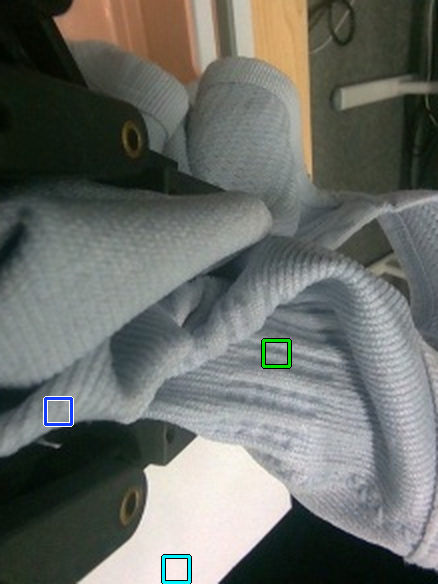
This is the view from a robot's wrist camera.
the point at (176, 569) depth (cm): 56
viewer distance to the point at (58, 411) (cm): 6
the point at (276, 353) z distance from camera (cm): 9
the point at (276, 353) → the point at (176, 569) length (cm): 57
